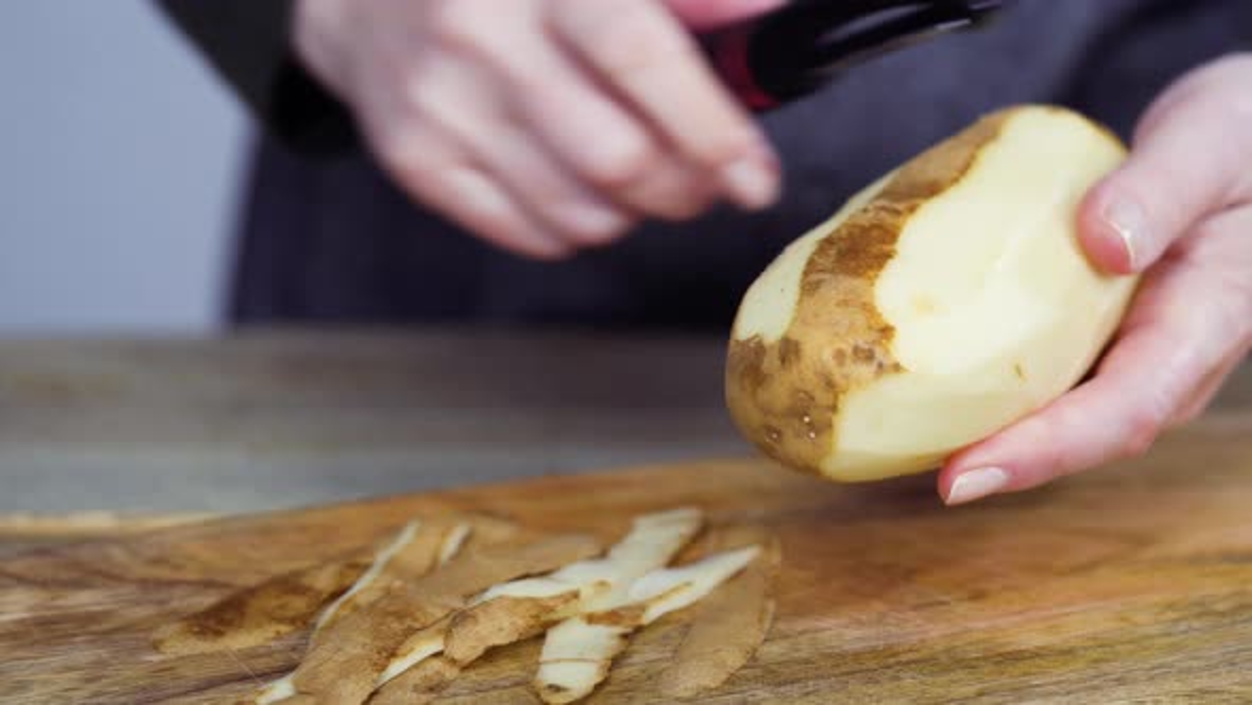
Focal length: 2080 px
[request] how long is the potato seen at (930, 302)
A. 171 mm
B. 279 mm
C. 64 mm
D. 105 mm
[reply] D
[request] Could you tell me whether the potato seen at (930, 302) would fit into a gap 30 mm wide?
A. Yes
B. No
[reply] B
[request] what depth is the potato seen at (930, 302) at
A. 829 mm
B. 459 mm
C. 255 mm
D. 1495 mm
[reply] B
